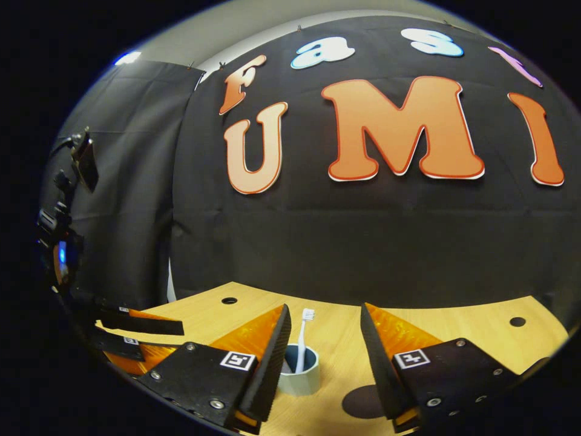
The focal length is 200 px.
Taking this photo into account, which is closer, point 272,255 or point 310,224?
point 310,224

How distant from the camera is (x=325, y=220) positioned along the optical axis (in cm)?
47.7

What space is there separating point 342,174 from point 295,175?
5.28 inches

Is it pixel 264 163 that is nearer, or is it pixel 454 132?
pixel 454 132

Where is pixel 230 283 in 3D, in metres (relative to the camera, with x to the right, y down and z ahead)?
(-0.248, 0.292, 0.711)

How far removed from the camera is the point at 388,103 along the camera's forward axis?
0.33m

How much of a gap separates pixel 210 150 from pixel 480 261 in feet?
3.23

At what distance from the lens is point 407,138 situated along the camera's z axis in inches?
12.89

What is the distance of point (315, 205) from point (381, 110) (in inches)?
12.55

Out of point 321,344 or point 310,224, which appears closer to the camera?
point 321,344

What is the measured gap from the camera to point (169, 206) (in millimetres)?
736

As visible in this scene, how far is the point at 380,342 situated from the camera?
0.08 meters

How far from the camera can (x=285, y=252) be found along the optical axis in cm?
56.6

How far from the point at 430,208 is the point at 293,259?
0.40 metres

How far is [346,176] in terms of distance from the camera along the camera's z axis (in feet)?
1.40

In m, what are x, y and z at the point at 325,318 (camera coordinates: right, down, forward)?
(0.080, 0.289, 0.426)

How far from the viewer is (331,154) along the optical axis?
1.448 feet

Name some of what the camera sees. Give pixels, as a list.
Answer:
- cup [299,376]
